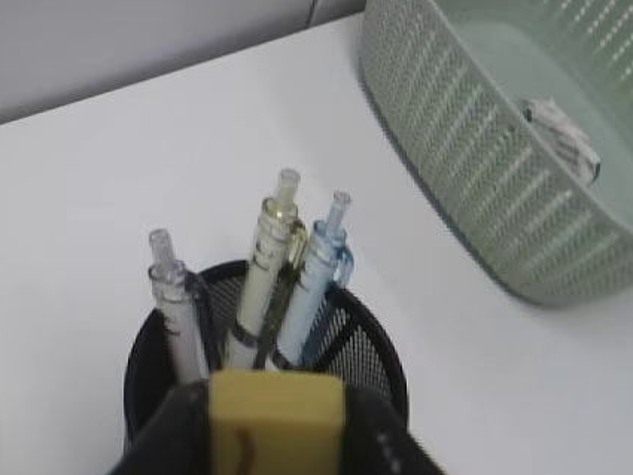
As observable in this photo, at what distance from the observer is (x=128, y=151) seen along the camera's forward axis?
398 millimetres

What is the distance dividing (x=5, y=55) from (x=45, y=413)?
0.622ft

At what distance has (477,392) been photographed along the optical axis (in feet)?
1.19

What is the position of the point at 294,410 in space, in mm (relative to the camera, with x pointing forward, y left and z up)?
(111, 3, -26)

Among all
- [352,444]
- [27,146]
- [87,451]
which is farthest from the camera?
[27,146]

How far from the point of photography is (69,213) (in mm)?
370

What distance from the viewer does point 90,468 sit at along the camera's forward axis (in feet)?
1.01

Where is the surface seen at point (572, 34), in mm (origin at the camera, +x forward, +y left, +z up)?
(523, -175, 139)

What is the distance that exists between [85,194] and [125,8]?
4.29 inches

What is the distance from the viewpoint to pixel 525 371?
0.38m

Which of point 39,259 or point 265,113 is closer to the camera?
point 39,259

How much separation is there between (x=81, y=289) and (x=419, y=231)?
188 millimetres

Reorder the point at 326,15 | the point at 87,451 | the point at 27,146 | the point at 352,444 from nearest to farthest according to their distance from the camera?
the point at 352,444, the point at 87,451, the point at 27,146, the point at 326,15

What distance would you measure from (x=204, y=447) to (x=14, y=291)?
0.27 meters

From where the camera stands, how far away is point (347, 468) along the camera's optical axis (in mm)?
104

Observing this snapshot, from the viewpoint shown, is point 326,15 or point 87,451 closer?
point 87,451

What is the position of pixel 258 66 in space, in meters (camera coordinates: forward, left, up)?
(0.457, 0.036, 0.107)

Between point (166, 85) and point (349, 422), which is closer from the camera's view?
point (349, 422)

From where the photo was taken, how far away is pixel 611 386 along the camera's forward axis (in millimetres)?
385

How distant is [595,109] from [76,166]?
0.35m

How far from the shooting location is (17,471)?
0.967 ft

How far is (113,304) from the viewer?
1.155ft

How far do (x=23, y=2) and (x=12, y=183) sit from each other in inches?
3.57
